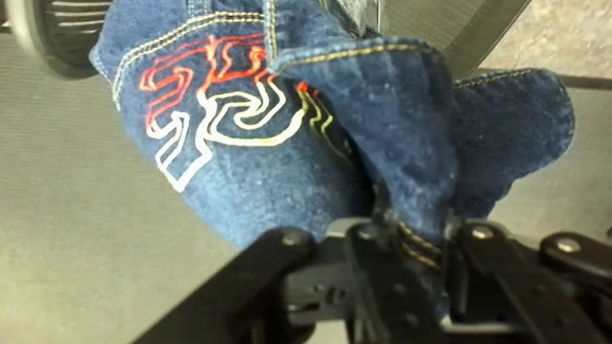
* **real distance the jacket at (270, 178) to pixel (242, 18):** 5.8cm
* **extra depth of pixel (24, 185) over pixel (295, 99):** 149.7cm
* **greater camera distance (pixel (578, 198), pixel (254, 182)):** pixel (578, 198)
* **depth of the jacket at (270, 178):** 16.0cm
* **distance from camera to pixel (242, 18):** 17.4cm
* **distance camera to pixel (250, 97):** 16.8cm
